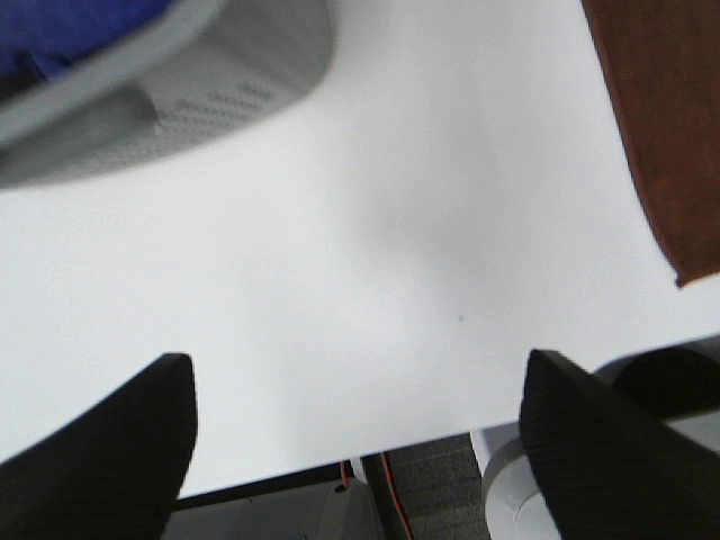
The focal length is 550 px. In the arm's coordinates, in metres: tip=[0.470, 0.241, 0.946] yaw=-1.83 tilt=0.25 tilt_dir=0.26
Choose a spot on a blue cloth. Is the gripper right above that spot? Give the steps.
Blue cloth: at (46, 34)
Spot straight below the gripper: (396, 246)
Error right in the image: about -0.160 m
Error up in the image: about 0.105 m
Image right, in the arm's axes = (cos(yaw), sin(yaw)) = (cos(-1.83), sin(-1.83)) = (-0.256, -0.967)
Image up, in the arm's axes = (-sin(yaw), cos(yaw)) = (0.967, -0.256)
Move = error right * image right + error up * image up = -0.160 * (-0.256, -0.967) + 0.105 * (0.967, -0.256) = (0.142, 0.128) m
Target = tip + move = (0.470, 0.241) + (0.142, 0.128) = (0.612, 0.369) m
Length of the move = sqrt(0.142^2 + 0.128^2) = 0.191 m
Lined up (within 0.02 m)? 0.191 >= 0.02, so no
